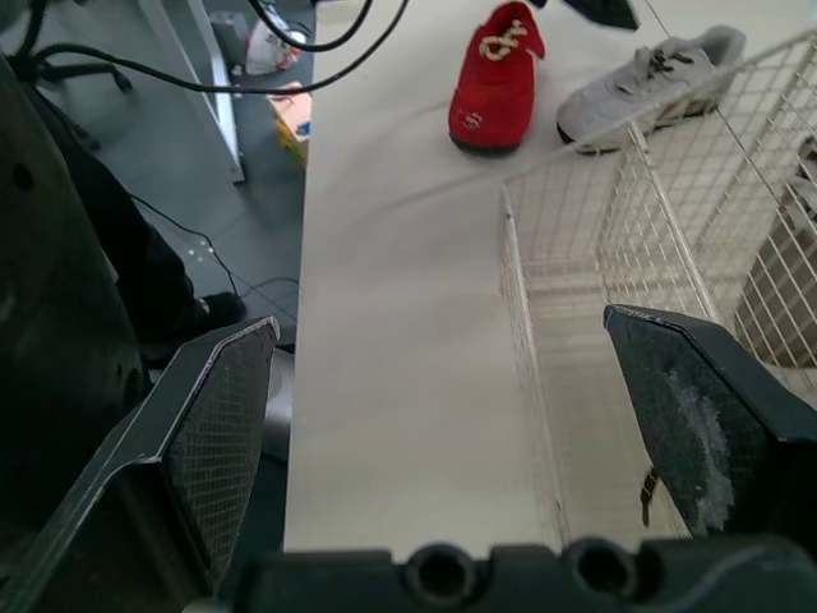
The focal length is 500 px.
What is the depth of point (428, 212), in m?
0.42
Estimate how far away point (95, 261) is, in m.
0.26
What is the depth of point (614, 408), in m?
0.32
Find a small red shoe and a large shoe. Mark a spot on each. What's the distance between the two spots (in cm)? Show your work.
Small red shoe: at (492, 105), depth: about 43.0 cm
Large shoe: at (665, 70), depth: about 40.5 cm
Gap in the image plane: about 14.1 cm
Depth gap = 43.0 - 40.5 = 2.5 cm
Straight-line distance = sqrt(gap in the image plane^2 + depth gap^2) = sqrt(14.1^2 + 2.5^2) = 14.3 cm
